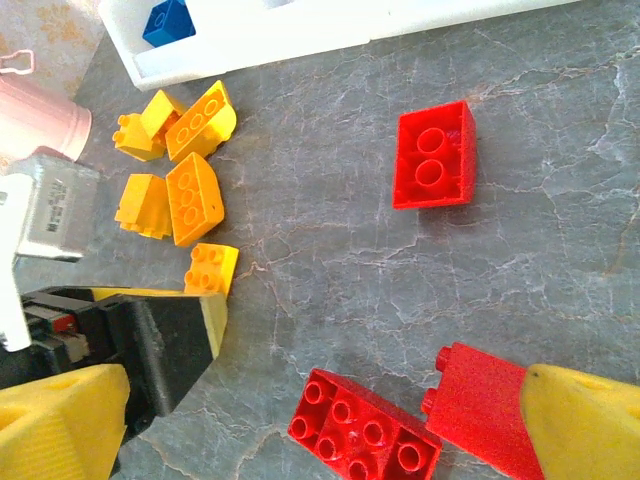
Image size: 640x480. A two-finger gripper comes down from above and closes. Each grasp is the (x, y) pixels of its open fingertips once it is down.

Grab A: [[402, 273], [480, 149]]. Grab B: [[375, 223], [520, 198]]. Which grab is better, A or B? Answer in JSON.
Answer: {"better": "B", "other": "finger_hits_object"}

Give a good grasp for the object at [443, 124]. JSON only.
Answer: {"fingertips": [[389, 179], [502, 162]]}

